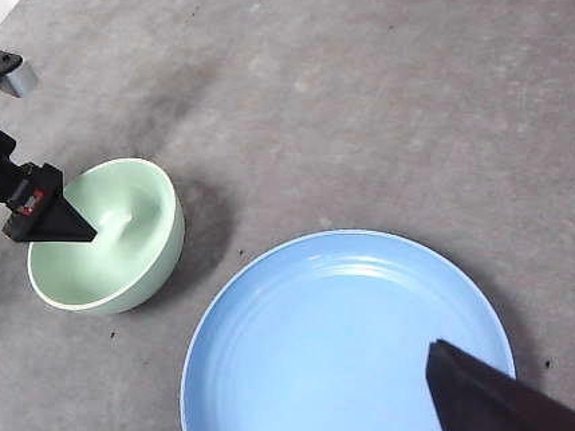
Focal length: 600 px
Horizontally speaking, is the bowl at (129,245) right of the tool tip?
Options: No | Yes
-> No
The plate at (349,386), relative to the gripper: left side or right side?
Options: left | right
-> right
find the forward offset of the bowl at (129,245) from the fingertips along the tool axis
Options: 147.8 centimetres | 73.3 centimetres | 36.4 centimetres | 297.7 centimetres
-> 36.4 centimetres
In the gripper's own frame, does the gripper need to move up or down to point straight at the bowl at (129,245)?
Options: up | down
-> down
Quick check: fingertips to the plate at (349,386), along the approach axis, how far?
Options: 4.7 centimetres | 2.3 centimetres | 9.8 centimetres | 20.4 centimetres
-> 20.4 centimetres
